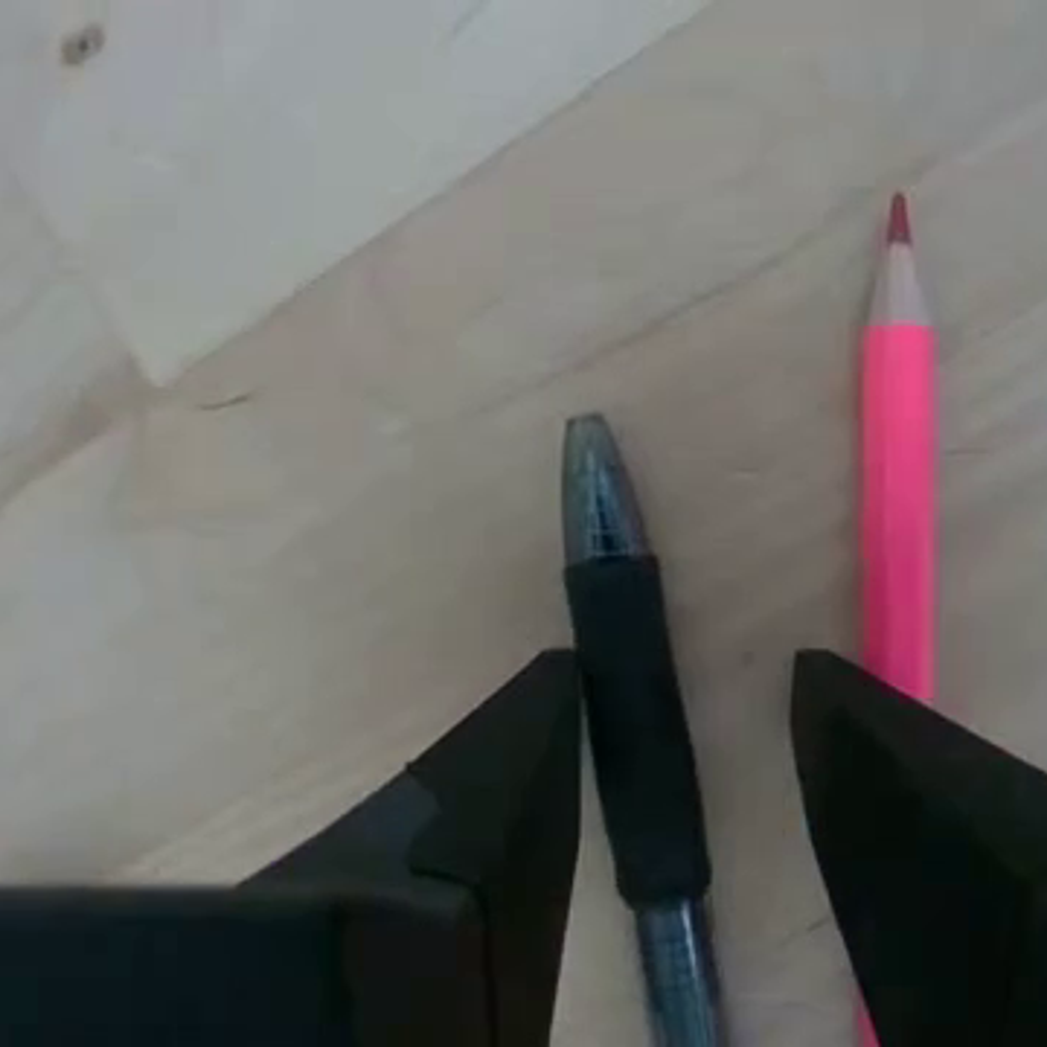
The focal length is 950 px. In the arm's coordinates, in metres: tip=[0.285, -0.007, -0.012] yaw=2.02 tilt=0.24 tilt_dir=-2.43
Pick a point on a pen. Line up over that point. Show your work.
Pen: at (635, 699)
Where the gripper would land: (690, 696)
Gap right in the picture ≈ -0.006 m
Gap up in the picture ≈ 0.001 m
Picture right, in the arm's axes = (cos(yaw), sin(yaw)) = (cos(2.02), sin(2.02)) = (-0.434, 0.901)
Picture up, in the arm's axes = (-sin(yaw), cos(yaw)) = (-0.901, -0.434)
Move = gap right × picture right + gap up × picture up = -0.006 × (-0.434, 0.901) + 0.001 × (-0.901, -0.434) = (0.002, -0.006) m
Goal = tip + move = (0.285, -0.007) + (0.002, -0.006) = (0.287, -0.013) m
Length of the move = √(0.002² + (-0.006)²) = 0.006 m
Lined up before the move (within 0.02 m)? 0.006 < 0.02, so yes
